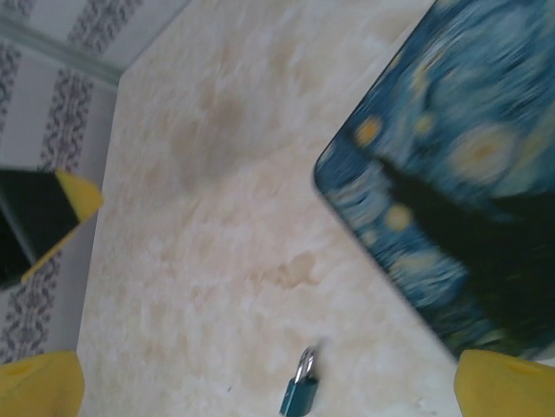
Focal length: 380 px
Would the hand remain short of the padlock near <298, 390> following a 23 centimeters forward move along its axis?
No.
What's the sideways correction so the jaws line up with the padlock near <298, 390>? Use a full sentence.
Lining my fingers up with the padlock near <298, 390> takes a sideways move of 21 millimeters right.
